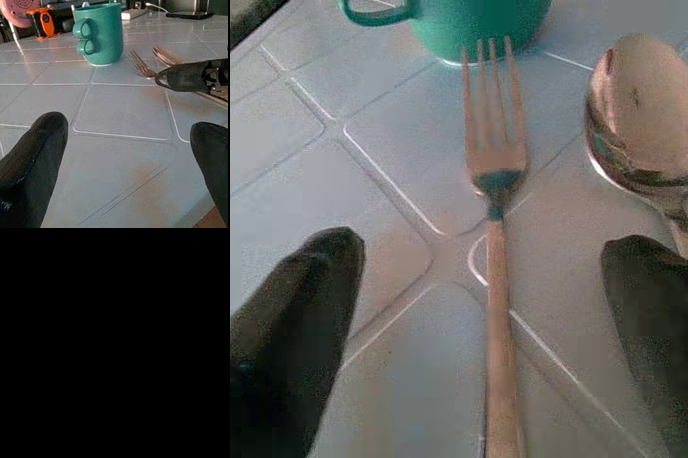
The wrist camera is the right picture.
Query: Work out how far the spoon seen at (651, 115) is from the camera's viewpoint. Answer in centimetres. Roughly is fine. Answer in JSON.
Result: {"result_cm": 12}
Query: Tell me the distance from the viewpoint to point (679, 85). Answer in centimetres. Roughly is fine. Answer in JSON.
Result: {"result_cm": 12}
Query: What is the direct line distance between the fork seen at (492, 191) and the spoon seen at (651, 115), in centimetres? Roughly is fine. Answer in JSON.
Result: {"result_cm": 6}
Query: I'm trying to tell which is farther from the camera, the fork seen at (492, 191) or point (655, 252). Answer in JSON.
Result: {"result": "fork seen at (492, 191)"}
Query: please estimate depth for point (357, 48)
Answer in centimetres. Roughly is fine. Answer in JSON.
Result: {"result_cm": 25}
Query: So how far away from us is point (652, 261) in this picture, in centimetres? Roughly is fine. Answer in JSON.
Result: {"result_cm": 8}
